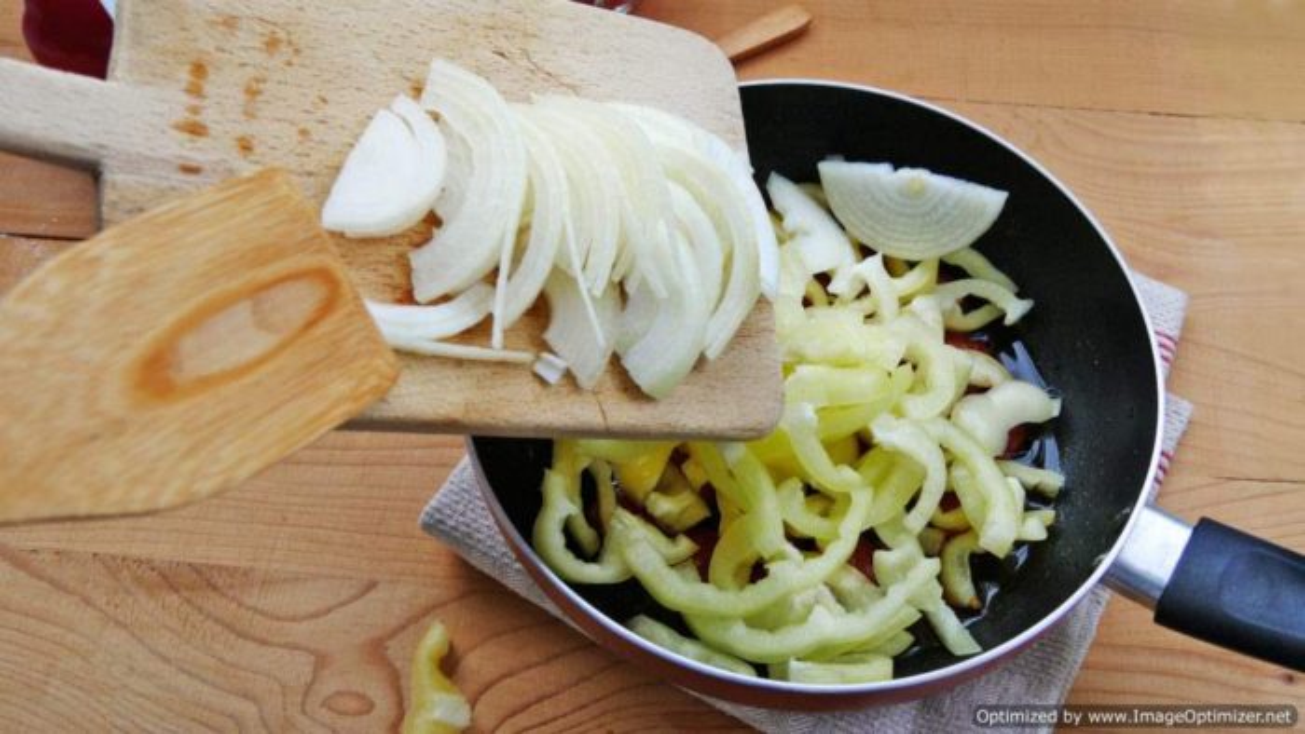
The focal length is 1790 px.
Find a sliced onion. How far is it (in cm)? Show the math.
Pixel: (483, 187)
Endpoints: (465, 287), (480, 77)
Size in the image = √((480 - 465)² + (287 - 77)²) = 211 px
True size ≈ 6.6 cm
Distance = focal length × true size / size in the image = 1790 × 6.6 / 211 = 56.0 cm
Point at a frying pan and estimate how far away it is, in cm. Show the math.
Pixel: (1089, 427)
Endpoints: (754, 164), (1302, 606)
Size in the image = √((1302 - 754)² + (606 - 164)²) = 704 px
True size ≈ 26.4 cm
Distance = focal length × true size / size in the image = 1790 × 26.4 / 704 = 67.1 cm
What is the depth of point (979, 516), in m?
0.649
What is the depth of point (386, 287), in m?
0.562
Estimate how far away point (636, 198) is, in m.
0.573
